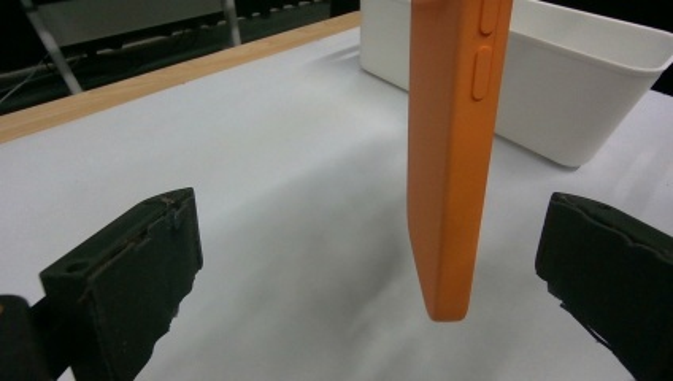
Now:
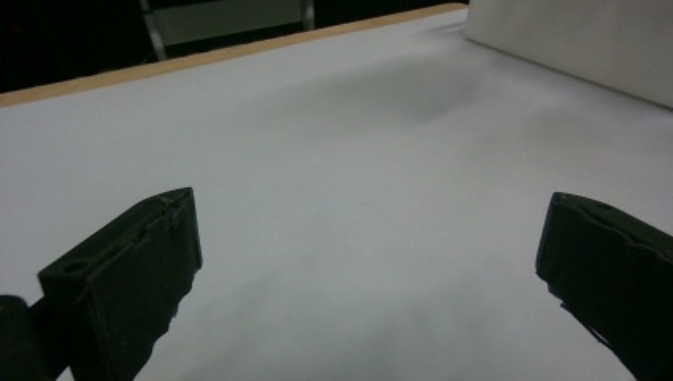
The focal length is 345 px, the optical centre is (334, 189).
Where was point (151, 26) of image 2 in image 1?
[39, 25]
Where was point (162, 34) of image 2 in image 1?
[55, 34]
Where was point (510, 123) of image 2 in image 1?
[390, 196]
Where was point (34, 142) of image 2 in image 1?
out of view
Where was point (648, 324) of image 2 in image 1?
on the gripper
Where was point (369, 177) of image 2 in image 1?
[215, 305]
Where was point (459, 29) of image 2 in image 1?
[355, 55]
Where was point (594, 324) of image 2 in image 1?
on the gripper
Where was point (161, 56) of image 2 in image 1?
[58, 60]
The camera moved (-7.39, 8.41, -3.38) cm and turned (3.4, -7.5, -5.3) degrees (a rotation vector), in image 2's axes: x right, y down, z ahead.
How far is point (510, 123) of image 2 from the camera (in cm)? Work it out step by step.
In image 1: (390, 196)
Lens distortion: small
Corrected for the turn = (390, 196) rotated by (-3.4, 7.5, 5.3) degrees = (436, 225)
Disparity in y = 225 - 123 = 102 px
Pixels from centre = 225 - 189 = 36 px
Depth = (focal length * move down - pixels from centre * move ahead) / disparity = (345 * 8.41 - 36 * (-3.38)) / 102 = (2901.45 - (-121.68)) / 102 = 3023.13 / 102 = 29.6 cm
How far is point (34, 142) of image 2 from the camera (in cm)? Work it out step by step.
In image 1: out of view, so can't triangulate
Depth by eye: about 26.9 cm
